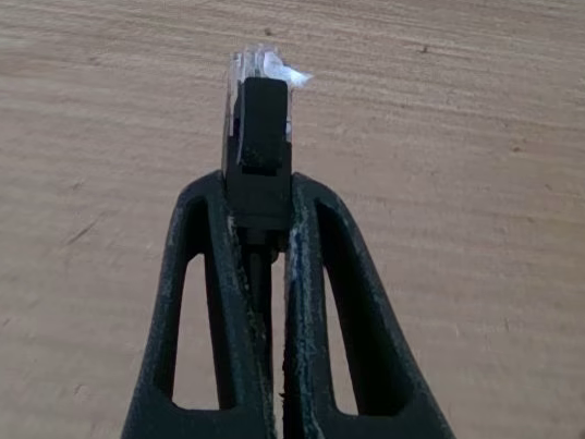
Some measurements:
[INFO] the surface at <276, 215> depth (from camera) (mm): 107
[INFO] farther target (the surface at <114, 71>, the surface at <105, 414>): surface at <114, 71>
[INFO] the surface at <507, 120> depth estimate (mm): 200
